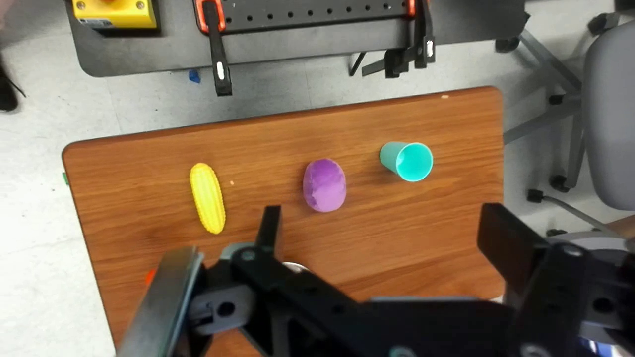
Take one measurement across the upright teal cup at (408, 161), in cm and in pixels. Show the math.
Real size ≈ 7.4 cm
Edges: (380, 161), (433, 162)
Size in pixels = √((433 - 380)² + (162 - 161)²) = 53 px
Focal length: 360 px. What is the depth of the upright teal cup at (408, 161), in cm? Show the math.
Depth = focal length · real size / size in pixels = 360 · 7.4 / 53 = 50.3 cm
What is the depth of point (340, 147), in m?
0.508
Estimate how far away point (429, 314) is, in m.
0.093
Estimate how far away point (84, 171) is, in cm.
44.2
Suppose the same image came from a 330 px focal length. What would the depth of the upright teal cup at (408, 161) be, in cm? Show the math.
Depth = focal length · real size / size in pixels = 330 · 7.4 / 53 = 46.1 cm
